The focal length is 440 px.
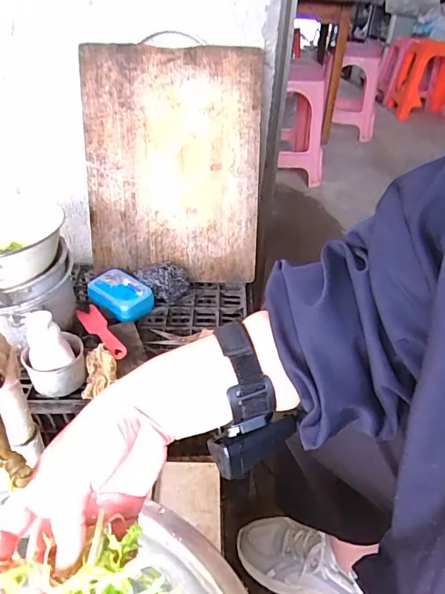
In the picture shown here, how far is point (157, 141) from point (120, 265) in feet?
0.767

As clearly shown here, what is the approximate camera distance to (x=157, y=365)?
324 mm

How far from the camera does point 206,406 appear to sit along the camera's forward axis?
1.052 feet

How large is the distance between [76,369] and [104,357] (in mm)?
42

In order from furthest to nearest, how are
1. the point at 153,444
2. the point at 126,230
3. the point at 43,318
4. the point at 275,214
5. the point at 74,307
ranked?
1. the point at 275,214
2. the point at 126,230
3. the point at 74,307
4. the point at 43,318
5. the point at 153,444

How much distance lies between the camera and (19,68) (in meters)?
0.738

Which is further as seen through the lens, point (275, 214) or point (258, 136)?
point (275, 214)

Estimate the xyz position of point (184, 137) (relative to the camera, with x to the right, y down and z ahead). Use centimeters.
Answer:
(-6.6, -27.7, 76.7)

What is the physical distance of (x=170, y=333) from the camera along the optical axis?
74.2cm

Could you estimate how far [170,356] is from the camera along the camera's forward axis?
327mm

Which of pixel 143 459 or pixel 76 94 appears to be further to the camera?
pixel 76 94

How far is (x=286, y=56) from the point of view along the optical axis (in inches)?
31.93

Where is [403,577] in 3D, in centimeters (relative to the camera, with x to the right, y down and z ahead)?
(11.5, 17.8, 28.0)

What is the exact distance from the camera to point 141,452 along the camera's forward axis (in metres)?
0.309

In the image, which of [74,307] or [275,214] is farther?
[275,214]

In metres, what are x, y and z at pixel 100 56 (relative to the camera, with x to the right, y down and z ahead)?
(-0.190, -0.374, 0.685)

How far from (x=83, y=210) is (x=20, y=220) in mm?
150

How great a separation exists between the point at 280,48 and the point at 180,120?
8.61 inches

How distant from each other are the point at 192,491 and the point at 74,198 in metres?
0.626

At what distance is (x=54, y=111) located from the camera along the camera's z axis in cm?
77.7

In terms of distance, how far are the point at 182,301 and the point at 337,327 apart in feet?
1.790

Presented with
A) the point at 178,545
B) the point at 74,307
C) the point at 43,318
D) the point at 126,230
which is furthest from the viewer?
the point at 126,230

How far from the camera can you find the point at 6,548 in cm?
26.8
